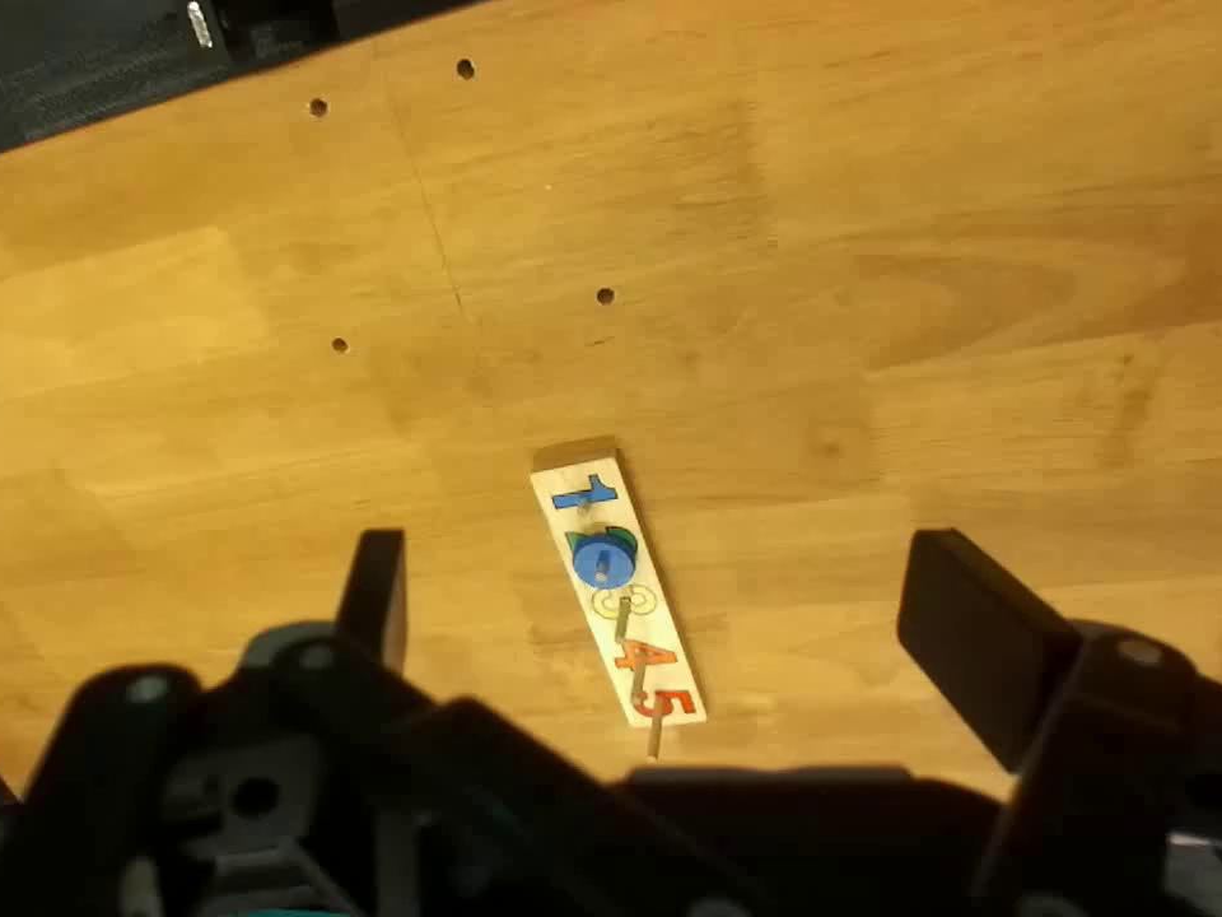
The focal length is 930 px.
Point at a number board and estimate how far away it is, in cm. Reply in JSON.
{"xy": [579, 488], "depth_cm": 54.7}
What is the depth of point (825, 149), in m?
0.426
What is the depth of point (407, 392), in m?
0.550
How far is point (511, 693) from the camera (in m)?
0.663
